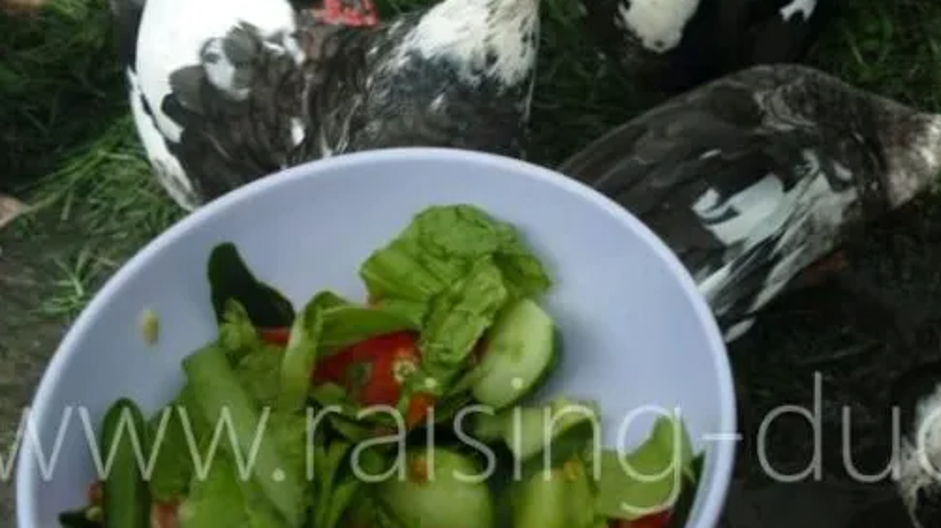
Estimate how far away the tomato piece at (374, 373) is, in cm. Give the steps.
Opposite edges: (317, 368), (418, 367)
True size: about 4.6 cm
Apparent size = sqrt((418 - 317)^2 + (368 - 367)^2) = 101 px
Focal length: about 2180 px
Distance = focal length * true size / apparent size = 2180 * 4.6 / 101 = 99.3 cm
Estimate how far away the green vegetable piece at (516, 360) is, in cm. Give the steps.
Opposite edges: (543, 307), (479, 404)
True size: about 5.3 cm
Apparent size = sqrt((543 - 479)^2 + (404 - 307)^2) = 116 px
Distance = focal length * true size / apparent size = 2180 * 5.3 / 116 = 99.6 cm
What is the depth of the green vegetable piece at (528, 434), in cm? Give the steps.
Opposite edges: (476, 437), (595, 409)
True size: about 5.6 cm
Apparent size = sqrt((595 - 476)^2 + (437 - 409)^2) = 122 px
Distance = focal length * true size / apparent size = 2180 * 5.6 / 122 = 100.1 cm
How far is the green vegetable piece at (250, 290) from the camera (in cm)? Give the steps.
Opposite edges: (212, 249), (288, 326)
True size: about 4.9 cm
Apparent size = sqrt((288 - 212)^2 + (326 - 249)^2) = 108 px
Distance = focal length * true size / apparent size = 2180 * 4.9 / 108 = 98.9 cm
